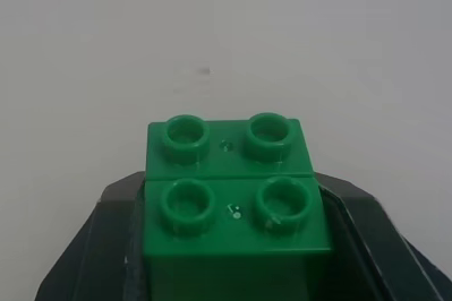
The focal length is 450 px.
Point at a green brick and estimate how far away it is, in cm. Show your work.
Location: (232, 225)
Opposite edges: (146, 260), (328, 254)
Apparent span = √((328 − 146)² + (260 − 254)²) = 182 px
True span ≈ 2.9 cm
Distance from the camera = focal length × true span ÷ apparent span = 450 × 2.9 ÷ 182 = 7.2 cm
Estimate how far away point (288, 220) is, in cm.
7.1
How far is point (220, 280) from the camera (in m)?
0.076
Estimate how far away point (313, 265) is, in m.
0.073
